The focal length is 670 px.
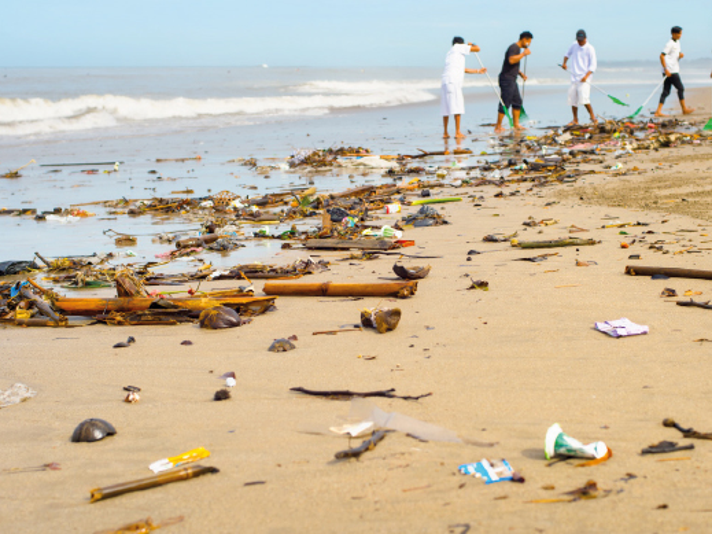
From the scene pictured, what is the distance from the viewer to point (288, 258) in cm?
555

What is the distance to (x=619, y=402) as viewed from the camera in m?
2.54

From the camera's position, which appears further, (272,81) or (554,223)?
(272,81)

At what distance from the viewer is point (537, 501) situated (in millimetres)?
1934

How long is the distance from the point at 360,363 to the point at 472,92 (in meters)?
37.9

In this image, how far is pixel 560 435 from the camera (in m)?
2.20

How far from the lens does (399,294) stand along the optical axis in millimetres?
4198

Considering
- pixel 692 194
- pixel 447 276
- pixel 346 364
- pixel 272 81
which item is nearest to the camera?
pixel 346 364

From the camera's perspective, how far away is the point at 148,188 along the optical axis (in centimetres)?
957

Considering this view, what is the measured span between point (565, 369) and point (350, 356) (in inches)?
40.7

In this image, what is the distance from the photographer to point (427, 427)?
2.47 meters

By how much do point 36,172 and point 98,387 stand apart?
10.2 meters

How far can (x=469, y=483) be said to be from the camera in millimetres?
2065

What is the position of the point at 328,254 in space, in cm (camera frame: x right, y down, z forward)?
(-23, -10, 562)

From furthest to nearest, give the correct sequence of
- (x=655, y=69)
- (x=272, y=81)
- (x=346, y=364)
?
1. (x=655, y=69)
2. (x=272, y=81)
3. (x=346, y=364)

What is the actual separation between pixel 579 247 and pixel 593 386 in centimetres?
258

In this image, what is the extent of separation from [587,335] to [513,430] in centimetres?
111

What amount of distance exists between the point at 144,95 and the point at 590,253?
91.2ft

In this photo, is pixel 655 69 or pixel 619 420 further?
pixel 655 69

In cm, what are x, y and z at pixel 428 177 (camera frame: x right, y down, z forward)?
(104, -128, 952)

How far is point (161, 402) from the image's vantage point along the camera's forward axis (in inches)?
115

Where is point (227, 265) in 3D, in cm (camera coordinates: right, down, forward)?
(-104, -1, 545)

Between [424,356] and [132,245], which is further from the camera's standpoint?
[132,245]
